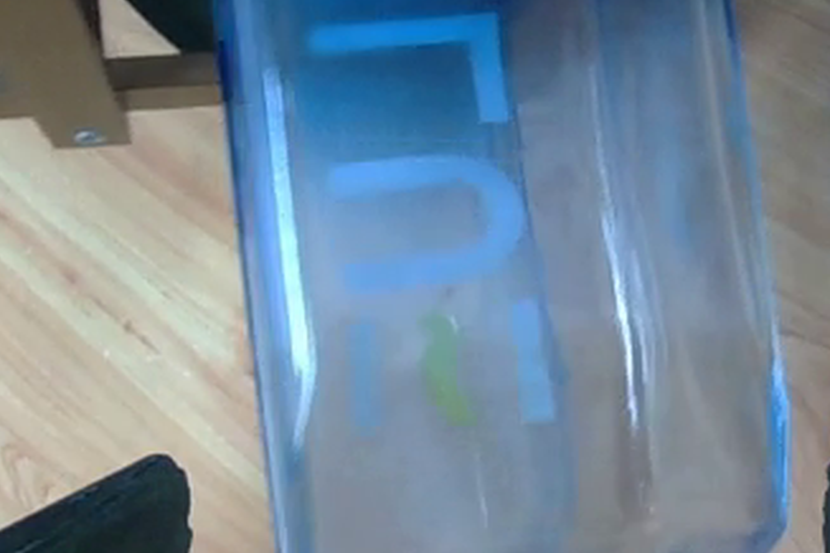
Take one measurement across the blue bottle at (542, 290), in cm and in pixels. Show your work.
True size ~ 6.0 cm
Endpoints: (253, 324), (767, 265)
Size in the image = sqrt((767 - 253)**2 + (324 - 265)**2) = 517 px
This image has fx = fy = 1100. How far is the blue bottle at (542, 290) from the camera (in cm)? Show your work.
Depth = focal length * true size / size in the image = 1100 * 6.0 / 517 = 12.8 cm
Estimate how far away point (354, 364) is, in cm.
12.1
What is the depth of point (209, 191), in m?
0.377
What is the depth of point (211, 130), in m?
0.375
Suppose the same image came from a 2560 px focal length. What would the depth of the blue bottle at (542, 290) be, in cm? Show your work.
Depth = focal length * true size / size in the image = 2560 * 6.0 / 517 = 29.7 cm
